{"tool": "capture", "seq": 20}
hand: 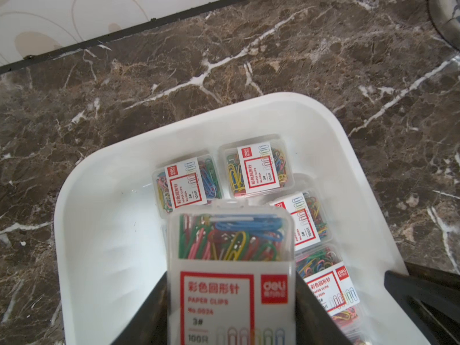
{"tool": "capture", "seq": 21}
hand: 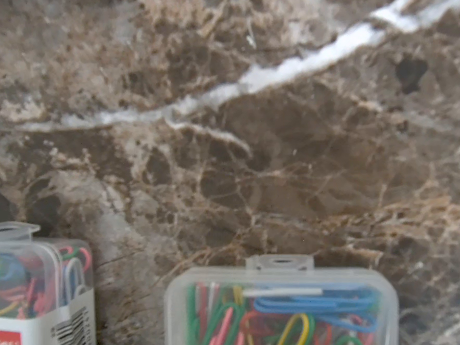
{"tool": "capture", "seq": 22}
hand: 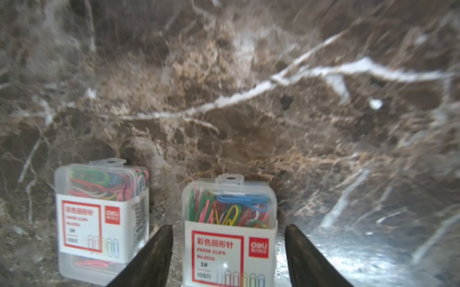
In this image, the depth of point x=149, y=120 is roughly 113mm.
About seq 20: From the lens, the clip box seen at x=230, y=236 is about 74mm away.
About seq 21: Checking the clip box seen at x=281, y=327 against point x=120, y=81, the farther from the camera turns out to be point x=120, y=81.
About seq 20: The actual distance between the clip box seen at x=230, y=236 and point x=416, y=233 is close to 252mm.
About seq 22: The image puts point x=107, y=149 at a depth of 120mm.
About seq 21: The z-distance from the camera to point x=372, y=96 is 89mm.
